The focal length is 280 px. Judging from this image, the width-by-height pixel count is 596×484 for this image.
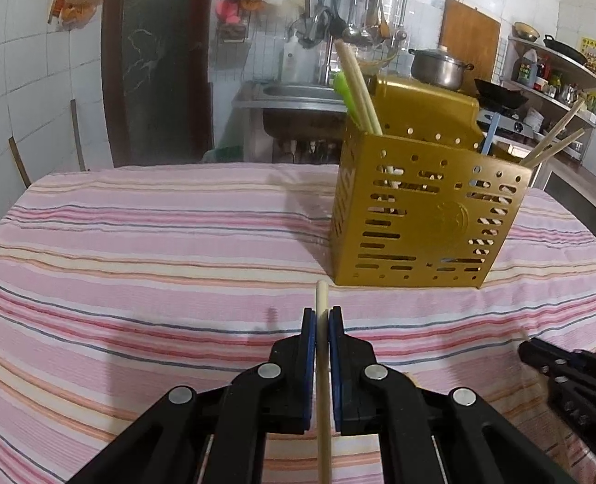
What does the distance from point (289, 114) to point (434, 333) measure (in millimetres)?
924

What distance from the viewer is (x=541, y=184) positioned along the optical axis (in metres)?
1.084

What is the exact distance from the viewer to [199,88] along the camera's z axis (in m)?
1.265

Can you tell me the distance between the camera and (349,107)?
0.203m

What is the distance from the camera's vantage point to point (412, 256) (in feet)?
0.726

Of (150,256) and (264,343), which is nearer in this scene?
(264,343)

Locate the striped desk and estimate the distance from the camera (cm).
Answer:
[137,248], 24.7 cm

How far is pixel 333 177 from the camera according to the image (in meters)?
0.375

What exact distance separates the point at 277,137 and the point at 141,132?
0.916 m

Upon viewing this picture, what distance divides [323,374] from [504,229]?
0.669 feet

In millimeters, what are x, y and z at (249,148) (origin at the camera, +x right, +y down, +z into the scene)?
(-202, -381, 1106)

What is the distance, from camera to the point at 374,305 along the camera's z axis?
21.7 centimetres

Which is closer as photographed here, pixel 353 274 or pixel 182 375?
pixel 182 375

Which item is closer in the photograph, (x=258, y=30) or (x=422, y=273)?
(x=422, y=273)

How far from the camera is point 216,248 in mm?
256

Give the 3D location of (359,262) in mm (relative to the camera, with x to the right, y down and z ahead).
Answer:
(49, 16, 223)

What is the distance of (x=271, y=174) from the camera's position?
0.376 meters

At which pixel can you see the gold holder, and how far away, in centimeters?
[427, 216], 19.6 centimeters

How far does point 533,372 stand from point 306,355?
0.706 feet
